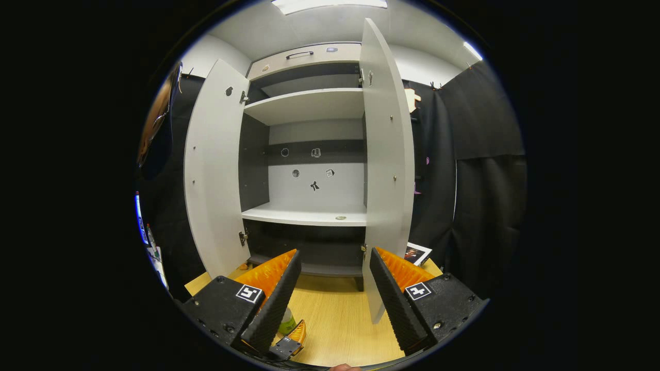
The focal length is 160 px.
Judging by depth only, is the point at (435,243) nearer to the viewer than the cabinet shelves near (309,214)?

no

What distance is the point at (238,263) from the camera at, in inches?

18.7 in

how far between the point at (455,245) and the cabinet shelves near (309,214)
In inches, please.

43.6 in

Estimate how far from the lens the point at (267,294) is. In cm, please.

7.4 cm

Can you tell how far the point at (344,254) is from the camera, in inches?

23.6 in

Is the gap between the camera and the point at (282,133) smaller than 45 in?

yes

